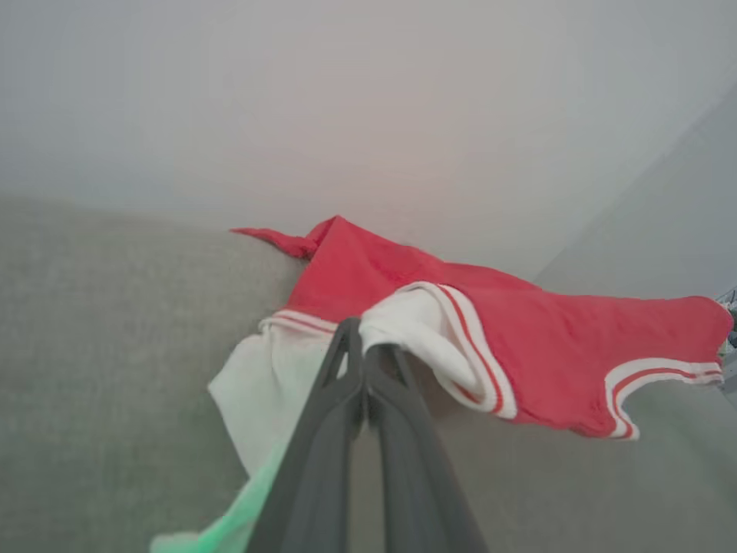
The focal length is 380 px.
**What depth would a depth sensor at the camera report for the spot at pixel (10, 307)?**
about 17.6 cm

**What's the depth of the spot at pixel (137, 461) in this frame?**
about 15.4 cm

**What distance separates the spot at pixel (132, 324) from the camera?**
about 19.8 cm

